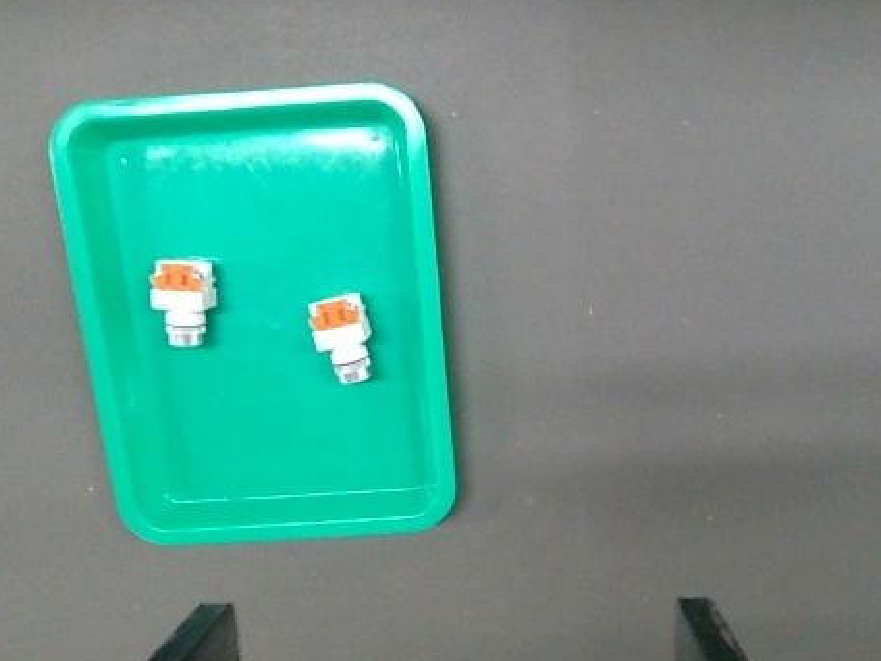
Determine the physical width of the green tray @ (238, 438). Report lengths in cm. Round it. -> roughly 26 cm
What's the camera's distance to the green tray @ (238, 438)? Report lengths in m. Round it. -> roughly 0.59 m
